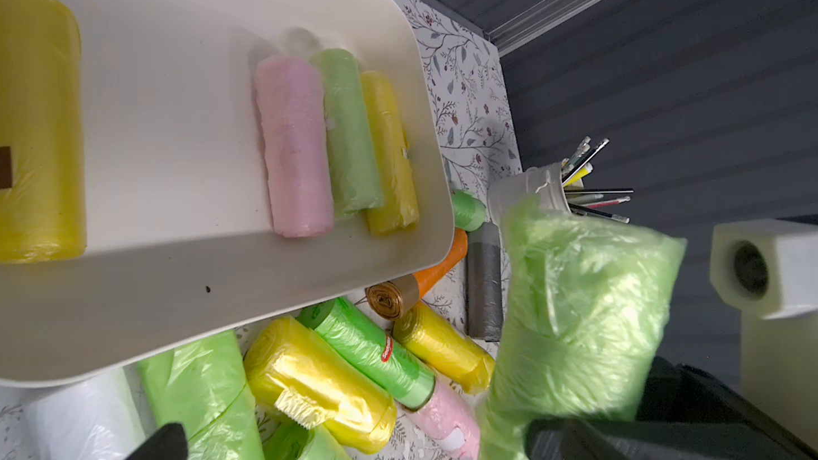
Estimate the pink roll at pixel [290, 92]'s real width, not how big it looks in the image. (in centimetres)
4.9
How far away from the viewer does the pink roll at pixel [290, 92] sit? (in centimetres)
29.8
